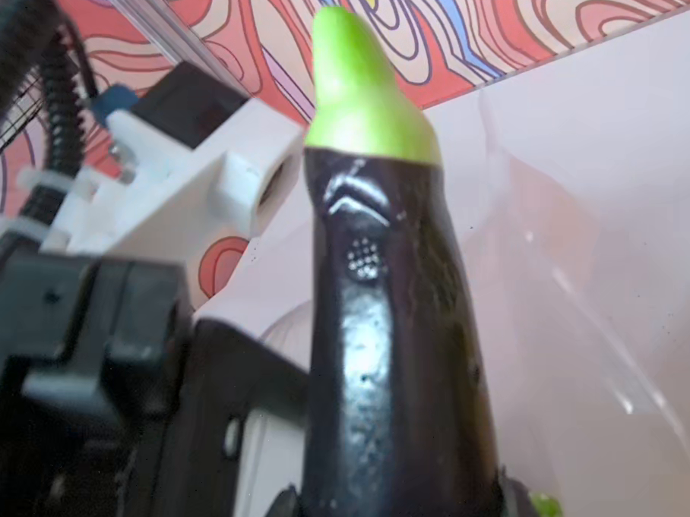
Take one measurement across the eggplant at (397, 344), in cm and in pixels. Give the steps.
Actual size ≈ 3.1 cm
Edge pixels: (311, 344), (478, 344)
Apparent size = 478 − 311 = 167 px
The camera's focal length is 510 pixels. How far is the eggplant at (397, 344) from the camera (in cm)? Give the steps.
Depth = focal length × actual size ÷ apparent size = 510 × 3.1 ÷ 167 = 9.5 cm
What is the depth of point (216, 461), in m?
0.111
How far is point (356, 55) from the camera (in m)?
0.104
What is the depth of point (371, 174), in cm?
9.4
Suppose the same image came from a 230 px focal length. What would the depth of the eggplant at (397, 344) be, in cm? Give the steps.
Depth = focal length × actual size ÷ apparent size = 230 × 3.1 ÷ 167 = 4.3 cm
